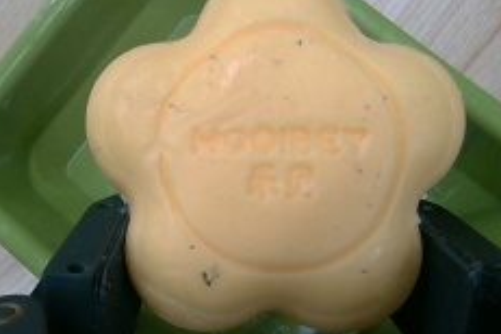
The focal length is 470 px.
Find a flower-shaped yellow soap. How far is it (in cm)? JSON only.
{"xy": [276, 126], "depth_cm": 6.3}
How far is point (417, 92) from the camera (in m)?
0.065
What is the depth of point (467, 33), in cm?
13.1
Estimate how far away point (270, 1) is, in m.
0.066
